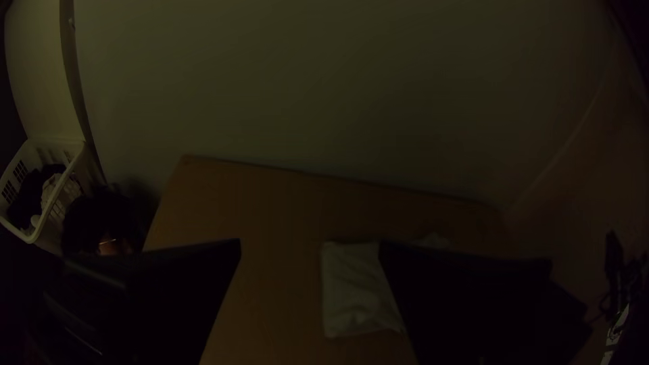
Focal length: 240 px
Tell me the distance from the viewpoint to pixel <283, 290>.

0.415 metres

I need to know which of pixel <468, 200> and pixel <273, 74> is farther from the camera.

Pixel <468, 200>

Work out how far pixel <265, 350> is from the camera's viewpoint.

0.328 metres

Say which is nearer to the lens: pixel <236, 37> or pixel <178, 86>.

Pixel <236, 37>

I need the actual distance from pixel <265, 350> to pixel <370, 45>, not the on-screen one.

0.599 metres

